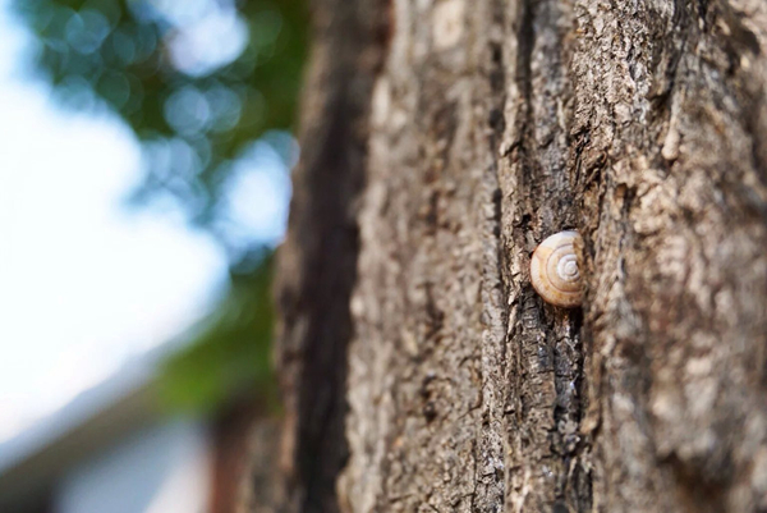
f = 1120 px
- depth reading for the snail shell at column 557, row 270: 213 millimetres
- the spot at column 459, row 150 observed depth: 254 millimetres
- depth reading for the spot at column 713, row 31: 208 millimetres
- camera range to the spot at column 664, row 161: 203 millimetres
